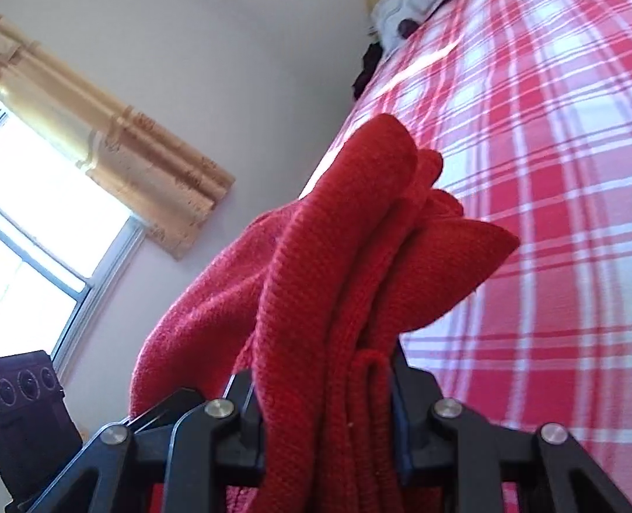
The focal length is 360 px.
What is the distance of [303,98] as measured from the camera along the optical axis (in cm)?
188.3

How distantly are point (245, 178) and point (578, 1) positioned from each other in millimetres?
1514

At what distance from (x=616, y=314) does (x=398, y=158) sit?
5.92 inches

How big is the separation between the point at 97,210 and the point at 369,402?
163.4cm

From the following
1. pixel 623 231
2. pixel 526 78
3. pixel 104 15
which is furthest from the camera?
pixel 104 15

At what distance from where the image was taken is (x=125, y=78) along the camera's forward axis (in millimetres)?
1397

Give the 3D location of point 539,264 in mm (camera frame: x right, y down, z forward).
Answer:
(147, 6, 203)

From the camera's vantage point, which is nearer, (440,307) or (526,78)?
(440,307)

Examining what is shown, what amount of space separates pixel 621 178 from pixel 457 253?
17.5 cm

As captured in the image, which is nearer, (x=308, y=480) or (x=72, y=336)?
(x=308, y=480)

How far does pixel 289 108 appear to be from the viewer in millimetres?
1826

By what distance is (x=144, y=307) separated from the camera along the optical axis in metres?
1.35

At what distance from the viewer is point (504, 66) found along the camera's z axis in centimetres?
37.9

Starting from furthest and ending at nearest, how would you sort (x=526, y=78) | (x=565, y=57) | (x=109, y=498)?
(x=526, y=78) → (x=565, y=57) → (x=109, y=498)

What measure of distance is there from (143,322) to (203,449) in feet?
4.79

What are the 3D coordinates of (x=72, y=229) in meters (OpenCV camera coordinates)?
(-1.067, -0.113, 1.299)

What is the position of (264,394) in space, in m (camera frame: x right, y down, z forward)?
(-0.013, 0.035, 0.085)

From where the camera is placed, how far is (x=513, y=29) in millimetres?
415

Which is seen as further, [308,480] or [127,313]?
[127,313]

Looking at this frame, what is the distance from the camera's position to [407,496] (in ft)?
0.27

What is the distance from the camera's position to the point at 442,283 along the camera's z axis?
0.11 metres

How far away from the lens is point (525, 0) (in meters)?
0.43

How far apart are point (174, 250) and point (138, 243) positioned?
0.548ft
